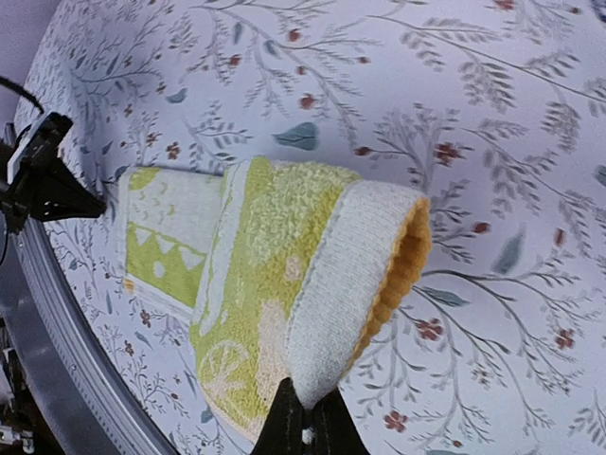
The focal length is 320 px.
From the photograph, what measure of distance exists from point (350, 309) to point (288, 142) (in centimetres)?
15.4

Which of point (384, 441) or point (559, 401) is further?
point (384, 441)

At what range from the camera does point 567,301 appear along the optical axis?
144 mm

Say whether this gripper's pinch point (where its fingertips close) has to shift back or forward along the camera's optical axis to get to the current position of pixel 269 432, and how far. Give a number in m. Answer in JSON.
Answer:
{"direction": "back", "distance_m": 0.030}

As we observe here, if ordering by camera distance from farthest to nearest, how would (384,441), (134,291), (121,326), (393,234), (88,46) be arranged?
(88,46), (121,326), (134,291), (384,441), (393,234)

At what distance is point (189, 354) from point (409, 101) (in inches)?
10.68

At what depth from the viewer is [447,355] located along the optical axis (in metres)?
0.177

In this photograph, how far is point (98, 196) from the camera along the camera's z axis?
12.53 inches

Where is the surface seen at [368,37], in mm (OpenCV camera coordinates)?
(42, -124, 186)

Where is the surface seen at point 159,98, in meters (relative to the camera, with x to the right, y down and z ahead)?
(-0.137, -0.120, 0.268)

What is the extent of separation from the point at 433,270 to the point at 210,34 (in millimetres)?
256

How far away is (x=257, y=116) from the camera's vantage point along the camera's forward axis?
0.734 ft

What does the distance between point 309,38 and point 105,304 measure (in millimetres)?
352

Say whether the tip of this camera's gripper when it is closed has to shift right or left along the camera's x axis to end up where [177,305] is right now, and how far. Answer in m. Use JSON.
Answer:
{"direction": "left", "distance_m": 0.112}

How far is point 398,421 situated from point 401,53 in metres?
0.246

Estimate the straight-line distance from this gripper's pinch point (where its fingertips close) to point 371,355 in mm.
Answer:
118

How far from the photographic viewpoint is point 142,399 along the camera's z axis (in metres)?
0.313

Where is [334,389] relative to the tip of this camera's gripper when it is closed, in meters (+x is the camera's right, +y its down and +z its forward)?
(0.007, -0.006, -0.011)

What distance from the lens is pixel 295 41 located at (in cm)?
20.7

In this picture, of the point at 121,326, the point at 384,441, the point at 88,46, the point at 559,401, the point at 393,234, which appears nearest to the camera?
the point at 393,234

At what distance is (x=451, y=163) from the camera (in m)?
0.172

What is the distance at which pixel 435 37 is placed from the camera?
16.8 cm

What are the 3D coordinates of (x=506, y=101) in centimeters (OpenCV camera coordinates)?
(11.8, -7.2, 15.4)

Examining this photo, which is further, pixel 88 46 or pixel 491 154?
pixel 88 46

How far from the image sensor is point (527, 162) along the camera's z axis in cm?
15.2

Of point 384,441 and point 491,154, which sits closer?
point 491,154
